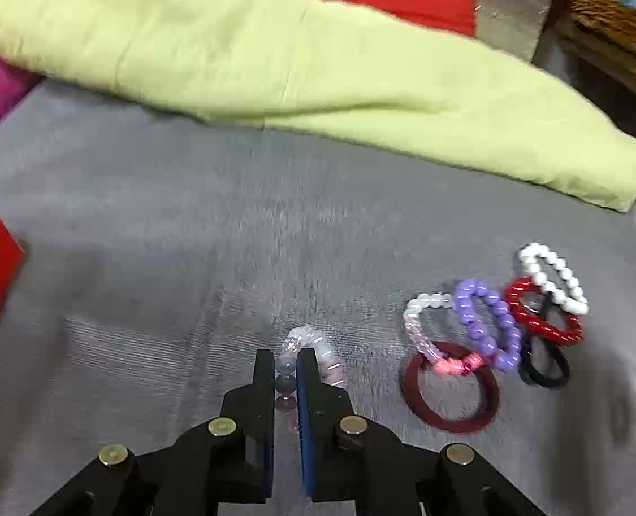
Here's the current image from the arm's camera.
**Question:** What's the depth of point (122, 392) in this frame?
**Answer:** 12.7 centimetres

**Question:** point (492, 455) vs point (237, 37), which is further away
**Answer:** point (237, 37)

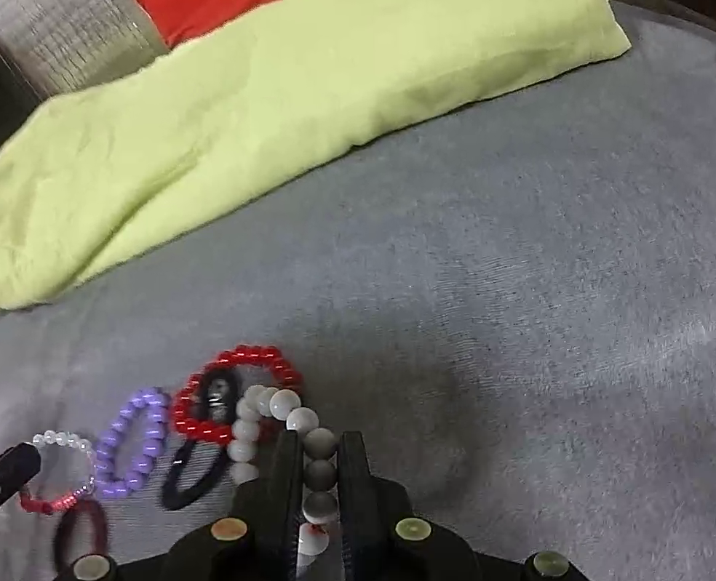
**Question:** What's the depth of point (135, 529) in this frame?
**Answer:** 16.7 centimetres

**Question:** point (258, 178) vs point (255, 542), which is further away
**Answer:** point (258, 178)

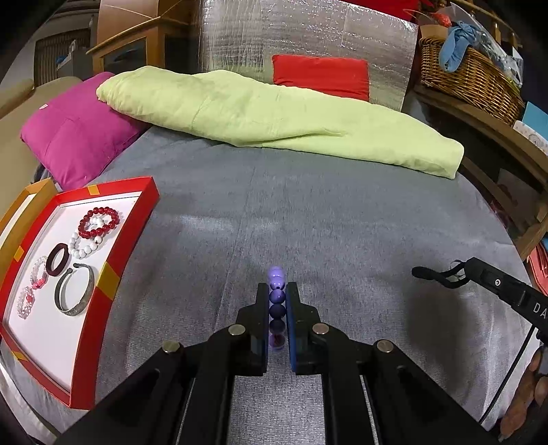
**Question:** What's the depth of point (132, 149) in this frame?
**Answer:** 35.6 centimetres

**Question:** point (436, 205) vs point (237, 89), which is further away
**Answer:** point (237, 89)

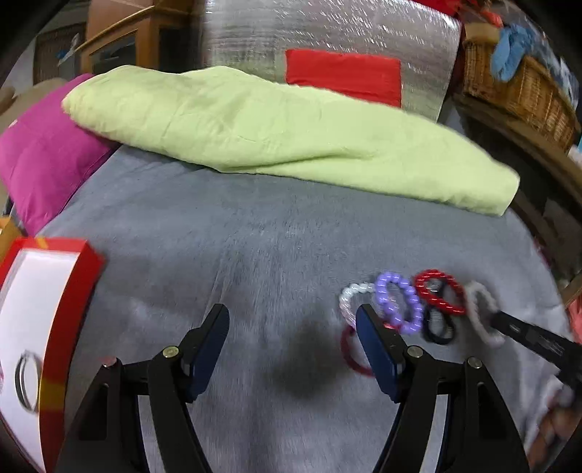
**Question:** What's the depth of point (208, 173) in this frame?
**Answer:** 28.7 centimetres

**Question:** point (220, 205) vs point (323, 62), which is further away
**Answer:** point (323, 62)

